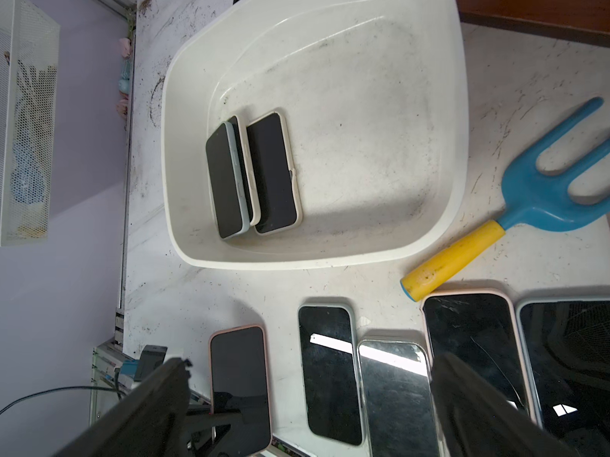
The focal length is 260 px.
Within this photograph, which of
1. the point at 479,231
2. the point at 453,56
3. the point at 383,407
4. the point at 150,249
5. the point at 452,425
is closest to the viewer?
the point at 452,425

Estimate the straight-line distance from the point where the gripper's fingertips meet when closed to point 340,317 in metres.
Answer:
0.219

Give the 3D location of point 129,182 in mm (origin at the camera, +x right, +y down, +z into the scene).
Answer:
(-396, -98, 583)

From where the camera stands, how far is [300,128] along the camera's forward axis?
1.126 feet

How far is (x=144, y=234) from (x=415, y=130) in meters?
0.522

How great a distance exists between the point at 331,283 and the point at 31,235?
0.457m

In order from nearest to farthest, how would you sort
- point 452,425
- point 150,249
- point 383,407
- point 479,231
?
point 452,425 < point 479,231 < point 383,407 < point 150,249

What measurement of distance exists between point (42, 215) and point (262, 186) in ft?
1.168

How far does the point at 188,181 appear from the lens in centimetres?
38.8

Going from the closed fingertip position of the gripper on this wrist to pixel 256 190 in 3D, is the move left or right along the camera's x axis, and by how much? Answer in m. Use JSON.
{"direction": "left", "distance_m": 0.069}

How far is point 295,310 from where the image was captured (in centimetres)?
34.6

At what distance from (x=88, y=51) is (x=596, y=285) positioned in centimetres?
88.5

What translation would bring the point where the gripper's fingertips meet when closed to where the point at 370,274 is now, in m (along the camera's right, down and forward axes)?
(0.074, 0.001, 0.203)

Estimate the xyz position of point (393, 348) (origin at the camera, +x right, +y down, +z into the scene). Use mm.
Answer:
(95, 120, 276)

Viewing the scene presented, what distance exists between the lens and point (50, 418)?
20.84 inches

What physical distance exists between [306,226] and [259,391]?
22.2 centimetres

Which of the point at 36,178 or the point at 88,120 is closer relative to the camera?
the point at 36,178

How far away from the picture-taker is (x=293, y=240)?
34.3 cm

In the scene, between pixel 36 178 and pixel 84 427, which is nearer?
pixel 36 178

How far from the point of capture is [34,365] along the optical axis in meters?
0.507

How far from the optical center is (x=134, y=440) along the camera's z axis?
0.069 metres

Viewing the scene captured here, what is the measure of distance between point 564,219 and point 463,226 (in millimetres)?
72

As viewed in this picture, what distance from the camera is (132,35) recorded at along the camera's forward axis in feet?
1.951

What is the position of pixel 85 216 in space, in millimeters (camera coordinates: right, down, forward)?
(-471, -25, 558)

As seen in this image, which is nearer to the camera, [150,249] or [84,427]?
[150,249]

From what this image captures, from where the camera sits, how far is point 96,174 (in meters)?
0.572

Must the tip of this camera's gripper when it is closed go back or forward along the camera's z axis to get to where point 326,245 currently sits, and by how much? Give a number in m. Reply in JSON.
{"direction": "forward", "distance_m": 0.216}
